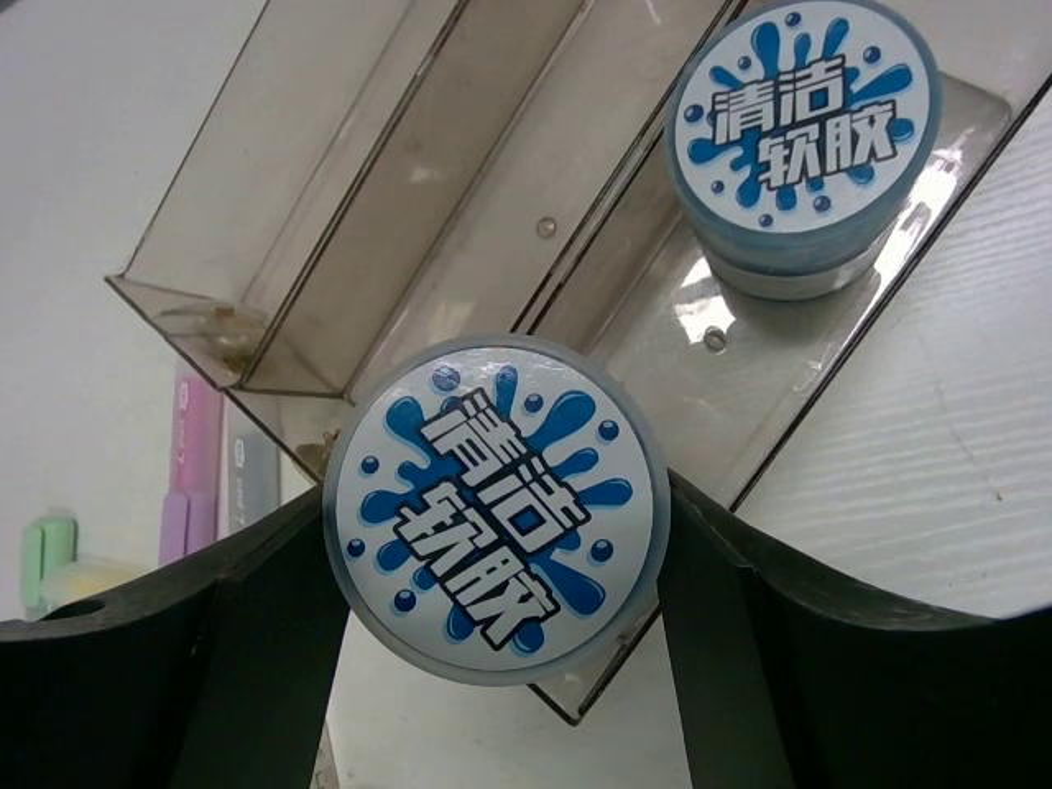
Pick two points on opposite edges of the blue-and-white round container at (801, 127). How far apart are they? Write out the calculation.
Actual span ~ 6.3 cm
Edges: (682, 79), (906, 197)
Span in the image = sqrt((906 - 682)**2 + (197 - 79)**2) = 253 px
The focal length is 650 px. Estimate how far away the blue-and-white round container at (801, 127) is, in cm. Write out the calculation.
Depth = focal length * actual span / span in the image = 650 * 6.3 / 253 = 16.2 cm
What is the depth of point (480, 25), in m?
0.217
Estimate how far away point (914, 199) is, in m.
0.210
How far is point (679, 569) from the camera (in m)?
0.116
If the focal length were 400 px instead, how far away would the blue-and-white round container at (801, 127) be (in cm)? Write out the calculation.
Depth = focal length * actual span / span in the image = 400 * 6.3 / 253 = 10.0 cm
